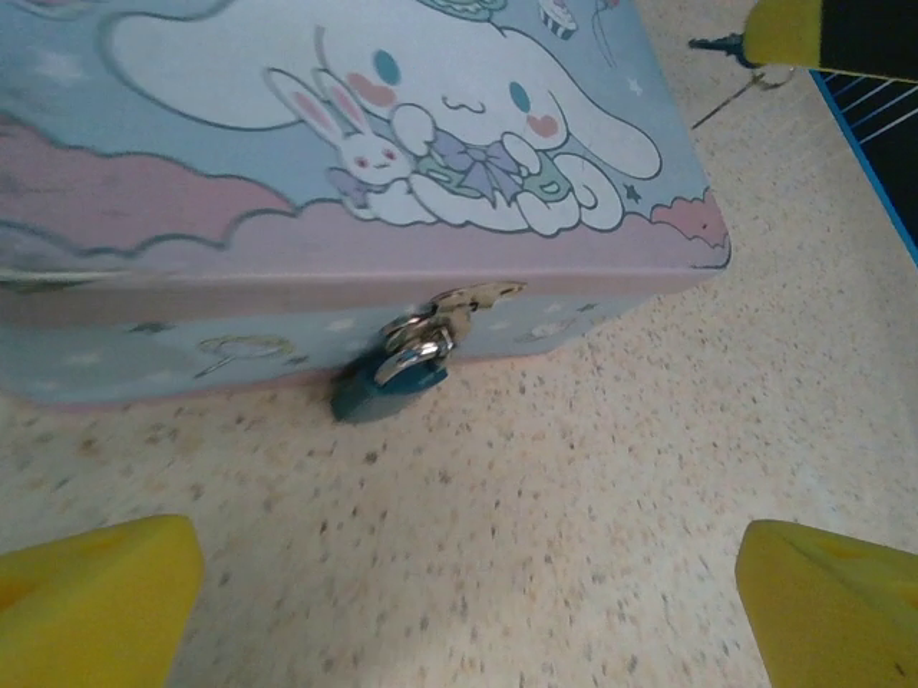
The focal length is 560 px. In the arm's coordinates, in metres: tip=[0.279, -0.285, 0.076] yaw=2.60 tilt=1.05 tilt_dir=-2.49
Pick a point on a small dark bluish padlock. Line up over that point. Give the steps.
Small dark bluish padlock: at (390, 384)
Going straight down, the gripper lands at: (331, 570)
Error right in the image ≈ 0.001 m
Error up in the image ≈ 0.041 m
Image right, in the arm's axes = (cos(yaw), sin(yaw)) = (cos(2.60), sin(2.60)) = (-0.857, 0.516)
Image up, in the arm's axes = (-sin(yaw), cos(yaw)) = (-0.516, -0.857)
Move = error right × image right + error up × image up = 0.001 × (-0.857, 0.516) + 0.041 × (-0.516, -0.857) = (-0.022, -0.035) m
Target = tip + move = (0.279, -0.285) + (-0.022, -0.035) = (0.257, -0.320) m
Distance to move = √((-0.022)² + (-0.035)²) = 0.041 m
Lined up already (within 0.02 m)? 0.041 ≥ 0.02, so no
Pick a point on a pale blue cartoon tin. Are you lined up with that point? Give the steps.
Pale blue cartoon tin: at (287, 188)
Going straight down, the gripper lands at: (331, 570)
Error right in the image ≈ -0.041 m
Error up in the image ≈ 0.049 m
Image right, in the arm's axes = (cos(yaw), sin(yaw)) = (cos(2.60), sin(2.60)) = (-0.857, 0.516)
Image up, in the arm's axes = (-sin(yaw), cos(yaw)) = (-0.516, -0.857)
Move = error right × image right + error up × image up = -0.041 × (-0.857, 0.516) + 0.049 × (-0.516, -0.857) = (0.010, -0.063) m
Target = tip + move = (0.279, -0.285) + (0.010, -0.063) = (0.289, -0.348) m
Distance to move = √(0.010² + (-0.063)²) = 0.064 m
Lined up (within 0.02 m)? 0.064 ≥ 0.02, so no
